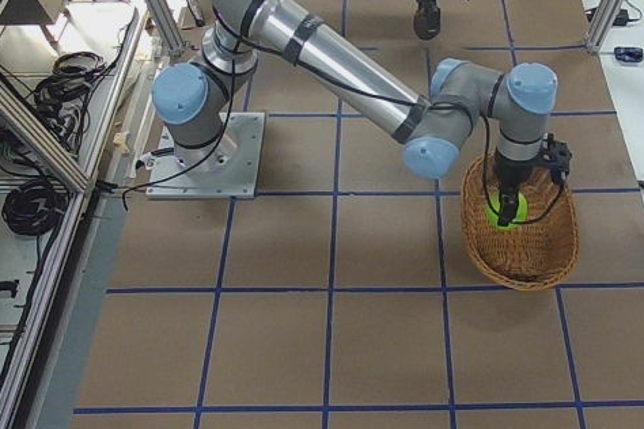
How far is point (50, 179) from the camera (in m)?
1.927
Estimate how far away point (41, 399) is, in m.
1.731
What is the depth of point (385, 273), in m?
1.085
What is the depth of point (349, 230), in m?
1.136
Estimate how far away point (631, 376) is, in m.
0.972
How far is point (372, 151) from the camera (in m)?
1.247
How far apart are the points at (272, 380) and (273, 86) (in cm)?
77.3
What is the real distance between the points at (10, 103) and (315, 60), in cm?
138.6
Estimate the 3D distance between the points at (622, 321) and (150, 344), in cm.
96.0
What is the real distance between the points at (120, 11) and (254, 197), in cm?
192.3
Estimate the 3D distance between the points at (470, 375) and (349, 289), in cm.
30.0
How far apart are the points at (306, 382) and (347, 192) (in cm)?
44.0
